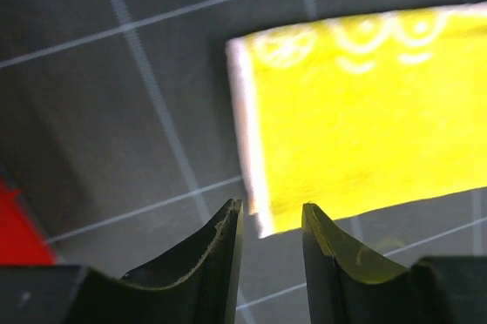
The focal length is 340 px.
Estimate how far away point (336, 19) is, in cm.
20.0
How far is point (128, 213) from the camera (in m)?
0.229
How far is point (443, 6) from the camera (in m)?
0.217
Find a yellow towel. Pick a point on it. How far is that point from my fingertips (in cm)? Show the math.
Where the fingertips would meet: at (271, 208), depth ≈ 14.9 cm
Yellow towel: at (364, 112), depth ≈ 21.7 cm
Forward = object depth − fingertip depth = 21.7 − 14.9 = 6.8 cm
Right of the fingertips ≈ 5.7 cm
Down from the fingertips ≈ -5.2 cm
Total distance = √(forward² + right² + down²) = √(6.8² + 5.7² + (-5.2)²) = 10.3 cm
